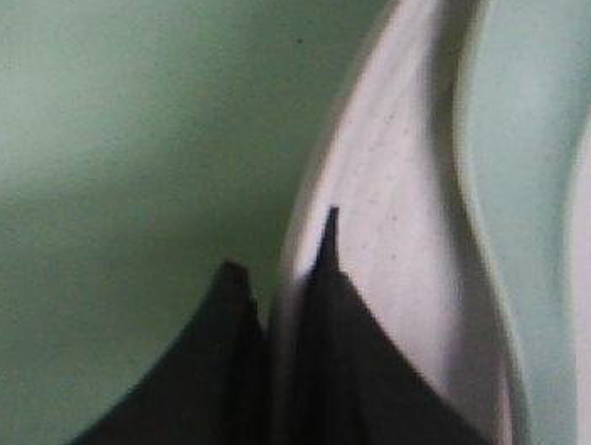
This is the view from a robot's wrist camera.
<question>How far does the camera sit from point (103, 331) (centimeters)? Leave out the unit.</question>
<answer>18.0</answer>
<question>Point (106, 191) is how far from the camera (centimeters)? Leave out the unit.</question>
<answer>18.3</answer>
<question>Is point (283, 194) nearer than 30 cm to the camera or not?</question>
<answer>yes</answer>
<question>Give me the direct distance from point (103, 331) to point (132, 164). Report lengths in centimeters. Leave out the unit.</question>
<answer>3.7</answer>
<question>Say the depth of point (457, 369). Report lengths in centimeters. Leave out the unit.</question>
<answer>16.3</answer>
<question>Is point (551, 68) more than 10 cm from where the picture was taken?</question>
<answer>yes</answer>
<question>Say how far point (106, 191) is from point (509, 167). Report lengths in centimeters. Leave out the unit.</question>
<answer>8.7</answer>
